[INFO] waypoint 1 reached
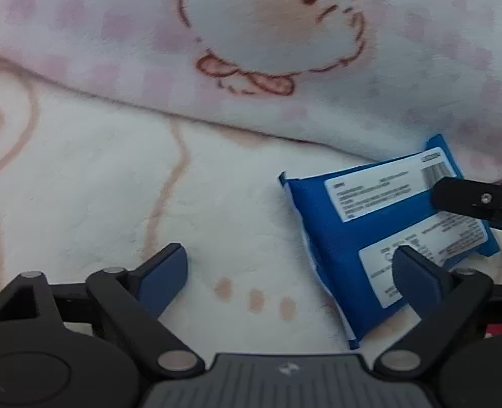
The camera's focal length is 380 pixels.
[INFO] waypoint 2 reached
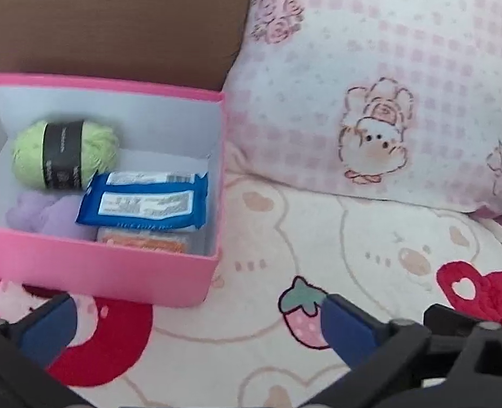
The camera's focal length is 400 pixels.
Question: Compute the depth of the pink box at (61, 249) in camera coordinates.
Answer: 0.296 metres

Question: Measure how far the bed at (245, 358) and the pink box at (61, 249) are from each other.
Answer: 0.196 metres

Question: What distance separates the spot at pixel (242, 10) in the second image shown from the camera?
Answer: 0.469 metres

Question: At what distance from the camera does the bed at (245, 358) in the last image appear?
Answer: 0.364 metres

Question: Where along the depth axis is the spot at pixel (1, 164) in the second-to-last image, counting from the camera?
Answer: 0.142 metres

